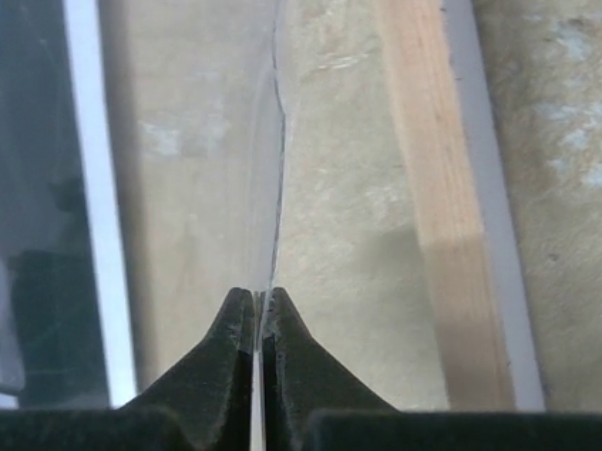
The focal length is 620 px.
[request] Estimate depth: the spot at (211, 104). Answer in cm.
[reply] Approx. 18.4 centimetres
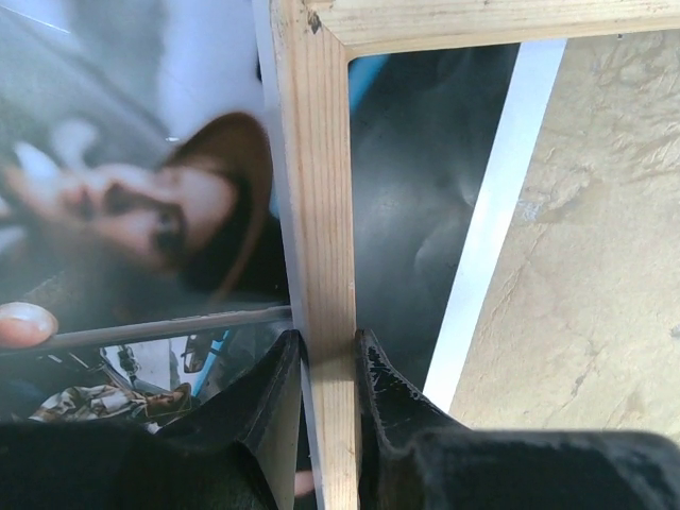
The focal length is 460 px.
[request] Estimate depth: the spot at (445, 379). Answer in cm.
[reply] Approx. 21.6 centimetres
